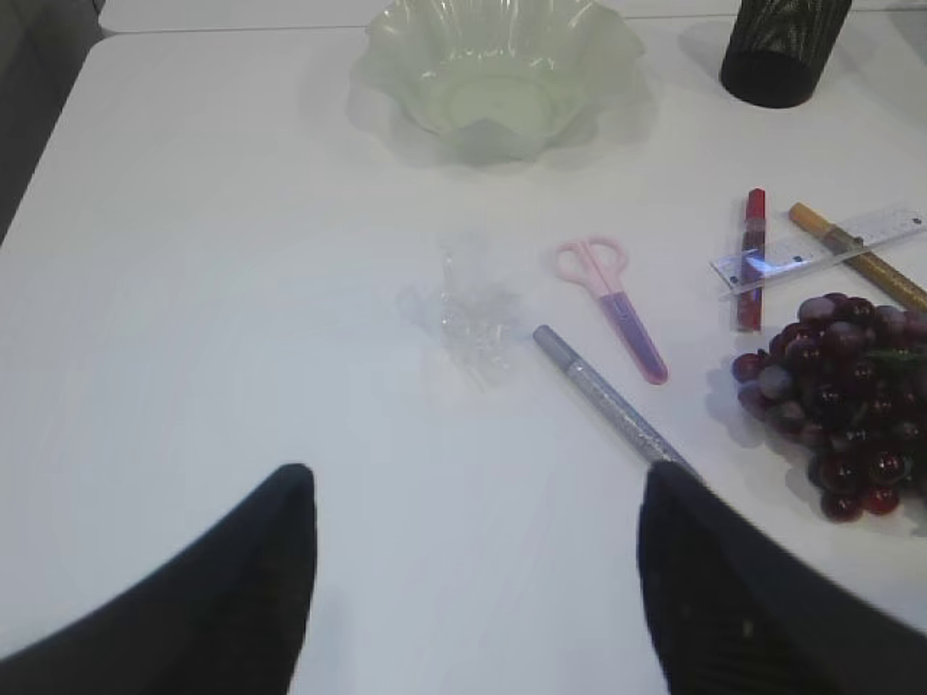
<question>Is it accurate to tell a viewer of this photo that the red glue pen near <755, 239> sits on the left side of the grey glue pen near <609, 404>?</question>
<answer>no</answer>
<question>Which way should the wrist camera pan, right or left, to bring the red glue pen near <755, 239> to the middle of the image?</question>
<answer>right</answer>
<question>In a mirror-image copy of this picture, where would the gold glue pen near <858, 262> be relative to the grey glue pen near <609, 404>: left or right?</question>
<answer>left</answer>
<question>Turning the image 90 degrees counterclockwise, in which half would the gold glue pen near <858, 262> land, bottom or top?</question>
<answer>top</answer>
